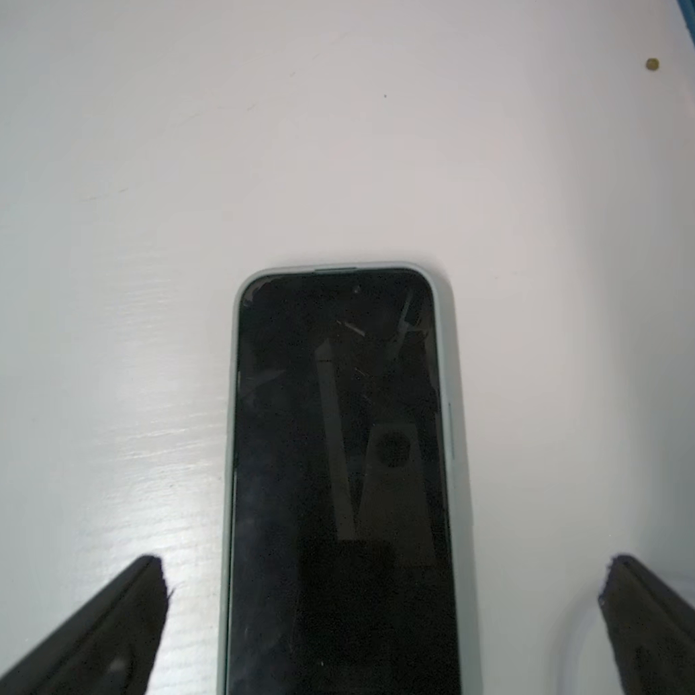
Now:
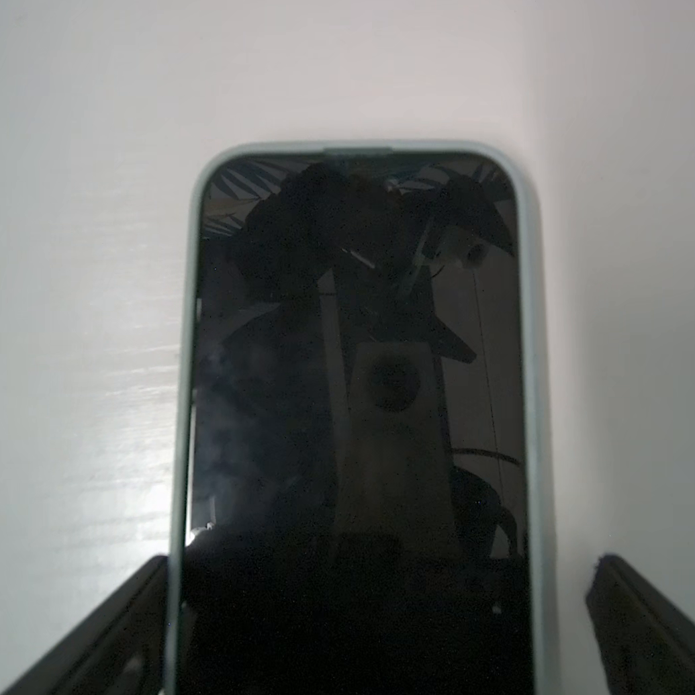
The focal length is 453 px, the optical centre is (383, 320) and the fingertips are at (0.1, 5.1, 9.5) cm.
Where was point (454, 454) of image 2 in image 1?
[429, 491]
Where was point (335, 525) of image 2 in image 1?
[341, 533]
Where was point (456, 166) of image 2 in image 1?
[396, 278]
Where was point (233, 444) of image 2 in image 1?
[264, 475]
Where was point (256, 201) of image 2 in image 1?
[273, 306]
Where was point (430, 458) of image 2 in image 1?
[417, 496]
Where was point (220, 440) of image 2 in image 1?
[256, 472]
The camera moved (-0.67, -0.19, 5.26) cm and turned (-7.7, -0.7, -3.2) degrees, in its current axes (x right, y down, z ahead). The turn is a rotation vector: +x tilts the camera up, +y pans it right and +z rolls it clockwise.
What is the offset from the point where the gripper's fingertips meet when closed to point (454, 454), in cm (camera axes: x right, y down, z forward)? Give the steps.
In image 1: (429, 491)
Lens distortion: small, but non-square pixels can throw off triangulation
Depth by eye ≈ 9.4 cm
Right of the camera ≈ 1.5 cm
Down from the camera ≈ 2.6 cm
Offset = (right, down, depth) − fingertips = (1.5, 2.6, 9.4) − (0.1, 5.1, 9.5) = (1.4, -2.5, -0.1) cm
Is that point where the fingertips would close? no
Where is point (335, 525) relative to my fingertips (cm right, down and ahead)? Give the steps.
In image 1: (341, 533)
Lens distortion: small, but non-square pixels can throw off triangulation
Depth by eye ≈ 9.2 cm
Right of the camera ≈ -1.0 cm
Down from the camera ≈ 3.9 cm
Offset = (right, down, depth) − fingertips = (-1.0, 3.9, 9.2) − (0.1, 5.1, 9.5) = (-1.1, -1.2, -0.3) cm
Is that point where the fingertips would close? maybe
